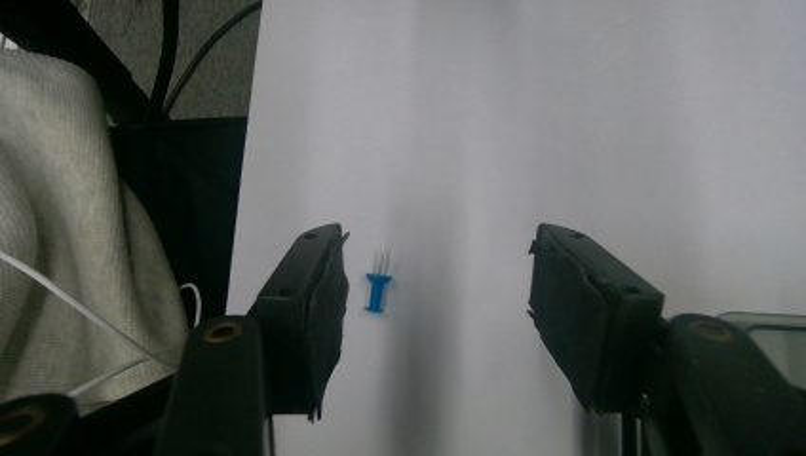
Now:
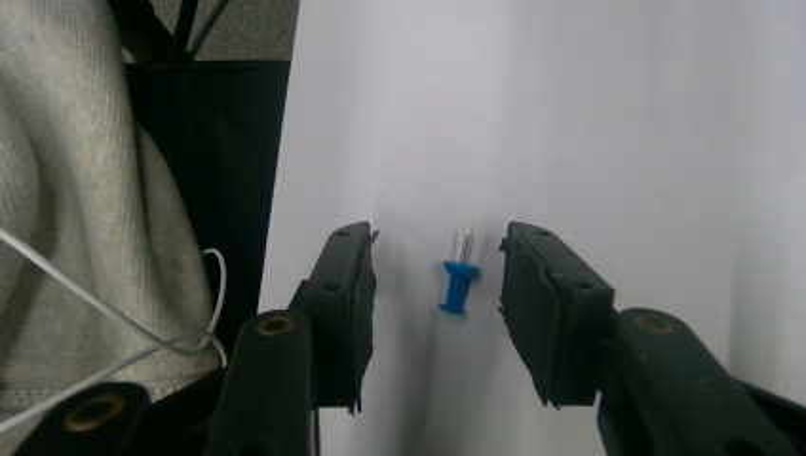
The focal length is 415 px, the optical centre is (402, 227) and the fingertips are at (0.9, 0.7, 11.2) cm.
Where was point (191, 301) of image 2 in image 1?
[170, 328]
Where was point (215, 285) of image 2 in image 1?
[192, 314]
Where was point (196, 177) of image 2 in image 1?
[174, 223]
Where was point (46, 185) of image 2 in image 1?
[42, 235]
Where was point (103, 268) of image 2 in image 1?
[94, 303]
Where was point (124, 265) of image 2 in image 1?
[113, 298]
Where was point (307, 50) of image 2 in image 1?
[264, 100]
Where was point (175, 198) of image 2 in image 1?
[155, 241]
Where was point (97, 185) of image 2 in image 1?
[89, 233]
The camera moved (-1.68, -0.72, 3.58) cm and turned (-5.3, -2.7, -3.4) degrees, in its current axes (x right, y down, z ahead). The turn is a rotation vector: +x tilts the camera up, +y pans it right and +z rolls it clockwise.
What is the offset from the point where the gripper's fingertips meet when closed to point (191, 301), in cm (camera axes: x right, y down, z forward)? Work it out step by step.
In image 1: (170, 328)
Lens distortion: small
Corrected for the turn = (170, 328) rotated by (5.3, 2.7, 3.4) degrees = (194, 273)
Shift in y = 273 - 301 = -28 px
Pixels from centre = 273 - 227 = 46 px
Depth = (focal length * move down - pixels from centre * move ahead) / shift = (415 * (-0.72) - 46 * 3.58) / (-28) = (-298.8 - 164.68) / (-28) = -463.48 / (-28) = 16.6 cm
Right of the camera = (x - centre x) * depth / focal length = (191 - 402) * 16.6 / 415 = -8.4 cm
Down from the camera = (y - centre y) * depth / focal length = (301 - 227) * 16.6 / 415 = 3.0 cm
From the fingertips = (right, down, depth) - fingertips = (-8.4, 3.0, 16.6) - (0.9, 0.7, 11.2) = (-9.3, 2.3, 5.4) cm
If I closed now, would that point be between the fingertips? no
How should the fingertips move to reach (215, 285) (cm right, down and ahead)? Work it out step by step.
In image 1: (192, 314)
Lens distortion: small
Corrected for the turn = (192, 314) rotated by (5.3, 2.7, 3.4) degrees = (215, 262)
Shift in y = 262 - 285 = -23 px
Pixels from centre = 262 - 227 = 35 px
Depth = (focal length * move down - pixels from centre * move ahead) / shift = (415 * (-0.72) - 35 * 3.58) / (-23) = (-298.8 - 125.3) / (-23) = -424.1 / (-23) = 18.4 cm
Right of the camera = (x - centre x) * depth / focal length = (215 - 402) * 18.4 / 415 = -8.3 cm
Down from the camera = (y - centre y) * depth / focal length = (285 - 227) * 18.4 / 415 = 2.6 cm
From the fingertips = (right, down, depth) - fingertips = (-8.3, 2.6, 18.4) - (0.9, 0.7, 11.2) = (-9.2, 1.9, 7.2) cm
If I closed now, would that point be between the fingertips? no
